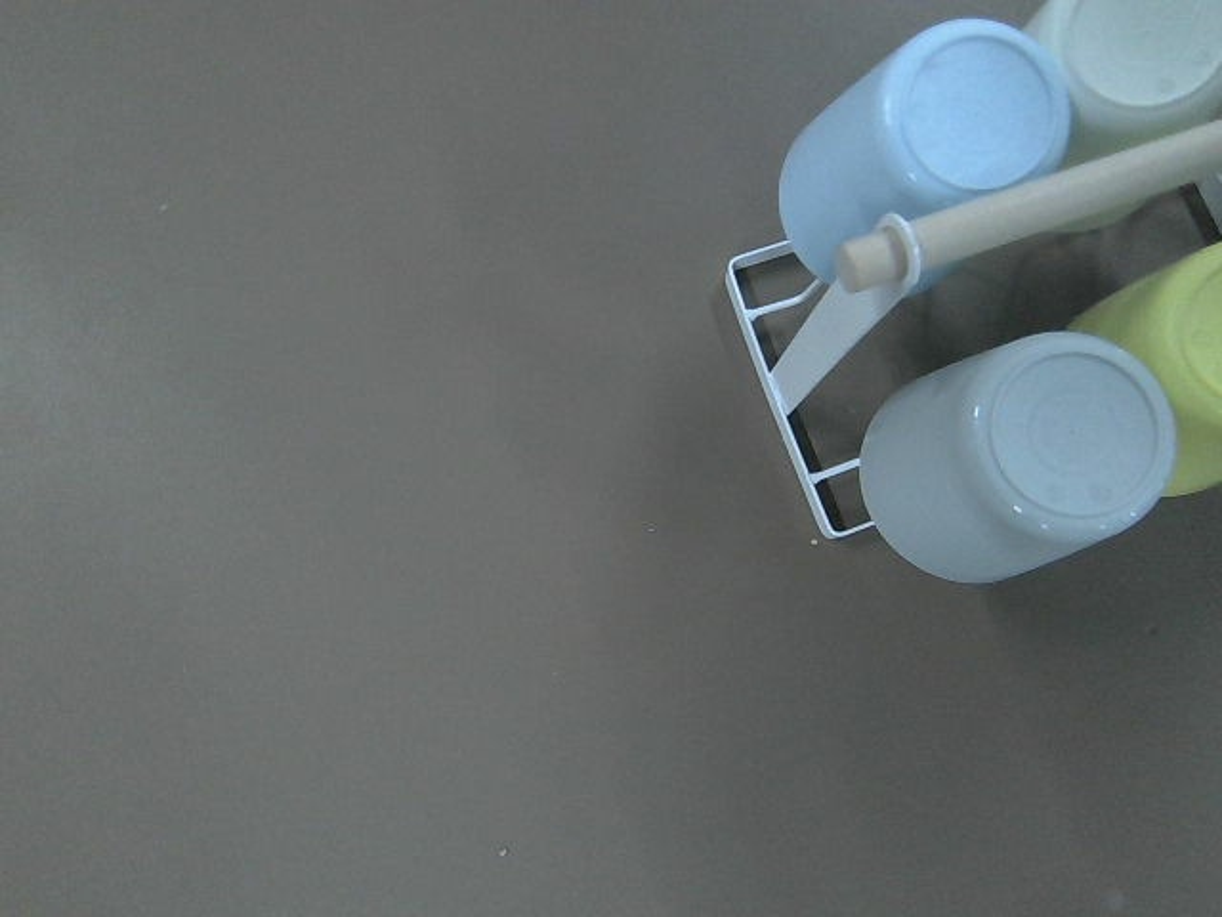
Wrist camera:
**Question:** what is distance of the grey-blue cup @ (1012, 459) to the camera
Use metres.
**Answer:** Around 0.236 m

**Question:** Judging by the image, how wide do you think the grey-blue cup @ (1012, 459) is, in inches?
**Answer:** Around 2.4 in

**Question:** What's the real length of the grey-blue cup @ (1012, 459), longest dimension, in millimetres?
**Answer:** Around 92 mm

